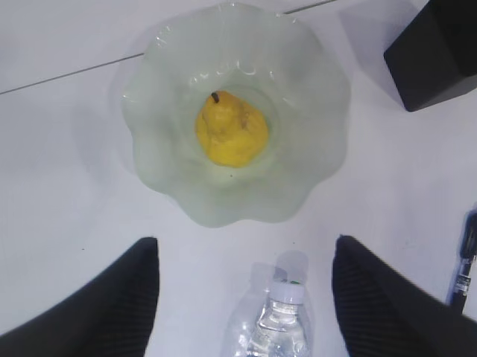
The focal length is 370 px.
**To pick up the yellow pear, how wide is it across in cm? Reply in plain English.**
Side to side, the width of the yellow pear is about 7.0 cm.

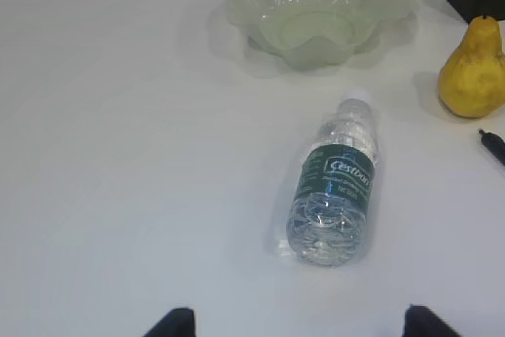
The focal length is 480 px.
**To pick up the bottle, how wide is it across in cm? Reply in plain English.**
Side to side, the width of the bottle is about 5.8 cm.

